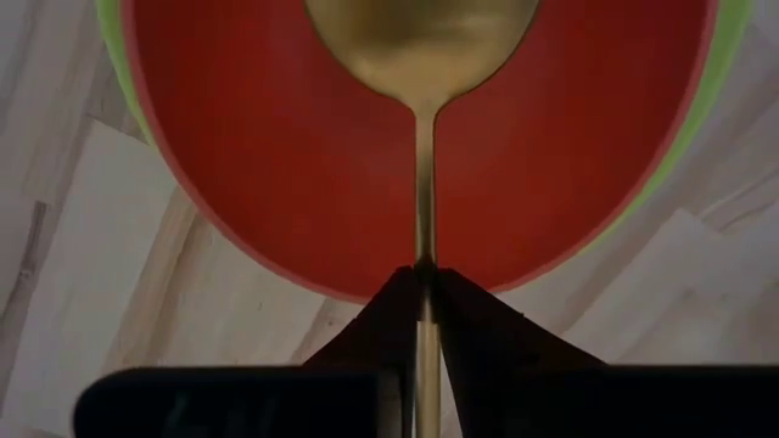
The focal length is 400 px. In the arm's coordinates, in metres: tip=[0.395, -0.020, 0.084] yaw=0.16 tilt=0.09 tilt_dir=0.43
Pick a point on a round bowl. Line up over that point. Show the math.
Round bowl: at (285, 144)
Going straight down, the gripper lands at: (407, 229)
Gap right in the image ≈ -0.046 m
Gap up in the image ≈ 0.034 m
Image right, in the arm's axes = (cos(yaw), sin(yaw)) = (cos(0.16), sin(0.16)) = (0.987, 0.159)
Image up, in the arm's axes = (-sin(yaw), cos(yaw)) = (-0.159, 0.987)
Move = gap right × image right + gap up × image up = -0.046 × (0.987, 0.159) + 0.034 × (-0.159, 0.987) = (-0.051, 0.026) m
Goal = tip + move = (0.395, -0.020) + (-0.051, 0.026) = (0.344, 0.006) m
Length of the move = √((-0.051)² + 0.026²) = 0.057 m
Lined up already (within 0.02 m)? 0.057 ≥ 0.02, so no
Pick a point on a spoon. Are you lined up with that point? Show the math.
Spoon: at (422, 48)
Going straight down, the gripper lands at: (407, 229)
Gap right in the image ≈ 0.001 m
Gap up in the image ≈ 0.064 m
Image right, in the arm's axes = (cos(yaw), sin(yaw)) = (cos(0.16), sin(0.16)) = (0.987, 0.159)
Image up, in the arm's axes = (-sin(yaw), cos(yaw)) = (-0.159, 0.987)
Move = gap right × image right + gap up × image up = 0.001 × (0.987, 0.159) + 0.064 × (-0.159, 0.987) = (-0.009, 0.063) m
Goal = tip + move = (0.395, -0.020) + (-0.009, 0.063) = (0.386, 0.043) m
Length of the move = √((-0.009)² + 0.063²) = 0.064 m
Lined up (within 0.02 m)? 0.064 ≥ 0.02, so no
